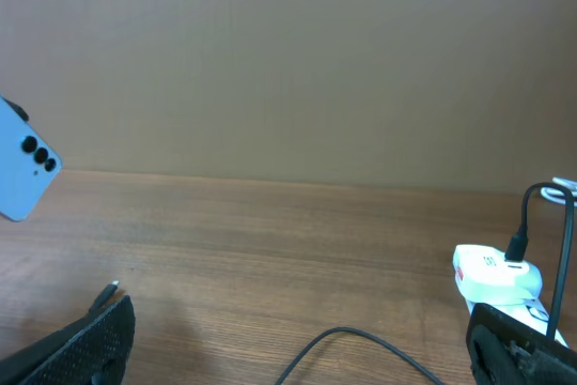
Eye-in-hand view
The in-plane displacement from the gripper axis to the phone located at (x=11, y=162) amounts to 235 mm to the left and 22 mm down.
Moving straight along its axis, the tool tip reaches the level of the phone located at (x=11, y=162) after 187 mm.
